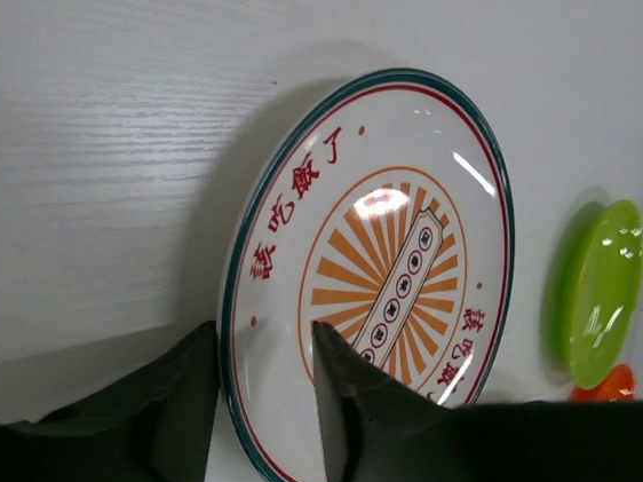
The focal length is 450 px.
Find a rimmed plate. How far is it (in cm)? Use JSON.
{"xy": [374, 229], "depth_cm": 17.4}
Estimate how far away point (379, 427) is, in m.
0.061
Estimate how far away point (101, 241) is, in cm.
12.0
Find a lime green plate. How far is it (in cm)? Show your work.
Position in the image: (603, 275)
Edge pixels: (579, 386), (620, 201)
Span in pixels = √((620 - 579)² + (386 - 201)²) = 189 px
True span ≈ 14.4 cm
Distance = focal length · true span / span in pixels = 450 · 14.4 / 189 = 34.3 cm
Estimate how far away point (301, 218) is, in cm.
15.2
